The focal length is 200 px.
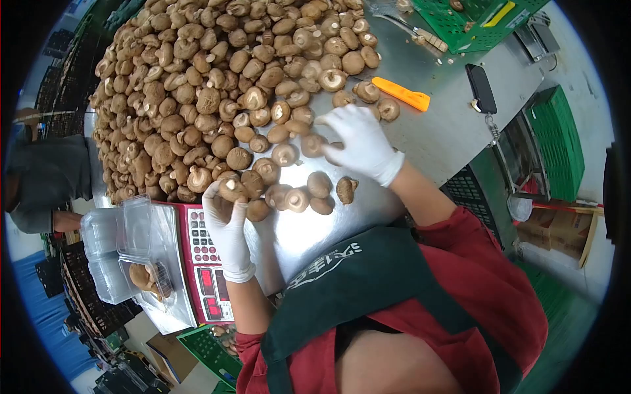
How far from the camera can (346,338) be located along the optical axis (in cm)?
17.8

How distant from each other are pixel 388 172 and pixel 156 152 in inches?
17.22

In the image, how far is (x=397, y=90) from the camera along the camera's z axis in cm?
34.4

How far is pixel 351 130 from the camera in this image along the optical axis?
0.904 ft

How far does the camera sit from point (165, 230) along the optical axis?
0.322 metres

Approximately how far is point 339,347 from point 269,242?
34.9 cm

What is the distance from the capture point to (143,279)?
27.6cm

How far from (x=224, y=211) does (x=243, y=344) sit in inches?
9.89

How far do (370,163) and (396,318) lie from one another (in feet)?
0.674

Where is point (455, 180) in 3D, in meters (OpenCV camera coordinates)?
(0.633, -0.054, 0.734)

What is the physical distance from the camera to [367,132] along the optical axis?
273 mm

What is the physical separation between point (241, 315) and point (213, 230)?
15.9 centimetres

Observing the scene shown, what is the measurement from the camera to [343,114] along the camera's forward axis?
0.942 ft

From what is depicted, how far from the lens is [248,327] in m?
0.288

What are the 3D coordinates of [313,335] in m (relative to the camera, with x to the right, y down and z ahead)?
(0.001, 0.162, 0.188)

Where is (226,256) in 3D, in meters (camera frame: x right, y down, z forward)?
(-0.131, 0.097, 0.278)

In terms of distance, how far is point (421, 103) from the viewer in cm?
33.9
